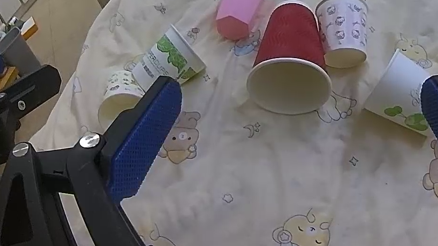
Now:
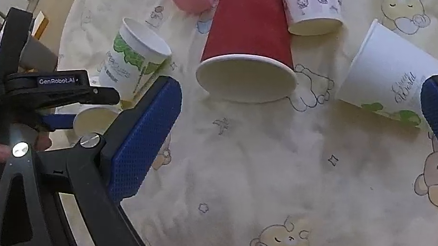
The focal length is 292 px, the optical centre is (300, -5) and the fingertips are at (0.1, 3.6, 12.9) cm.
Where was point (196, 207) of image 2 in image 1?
[220, 197]
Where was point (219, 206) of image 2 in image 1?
[242, 196]
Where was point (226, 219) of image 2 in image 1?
[248, 209]
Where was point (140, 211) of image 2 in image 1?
[151, 200]
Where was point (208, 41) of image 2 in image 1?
[259, 52]
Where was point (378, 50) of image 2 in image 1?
[402, 66]
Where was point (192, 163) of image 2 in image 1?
[218, 158]
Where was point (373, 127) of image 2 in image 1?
[387, 135]
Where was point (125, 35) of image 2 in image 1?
[173, 37]
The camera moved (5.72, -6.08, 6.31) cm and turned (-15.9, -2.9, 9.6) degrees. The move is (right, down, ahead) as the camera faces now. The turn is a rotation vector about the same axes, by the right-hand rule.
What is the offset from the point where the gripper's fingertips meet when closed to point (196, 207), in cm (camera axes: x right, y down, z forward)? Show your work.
In image 1: (220, 197)
Lens distortion: too large to triangulate
Depth by eye ≈ 20.0 cm
Right of the camera ≈ -9.4 cm
Down from the camera ≈ 19.2 cm
Offset = (right, down, depth) - fingertips = (-9.4, 19.2, 20.0) - (0.1, 3.6, 12.9) = (-9.5, 15.6, 7.1) cm
Between the fingers? no
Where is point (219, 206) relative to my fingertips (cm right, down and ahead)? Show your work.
In image 1: (242, 196)
Lens distortion: too large to triangulate
Depth by eye ≈ 20.0 cm
Right of the camera ≈ -7.2 cm
Down from the camera ≈ 18.5 cm
Offset = (right, down, depth) - fingertips = (-7.2, 18.5, 20.0) - (0.1, 3.6, 12.9) = (-7.3, 14.9, 7.1) cm
Between the fingers? no
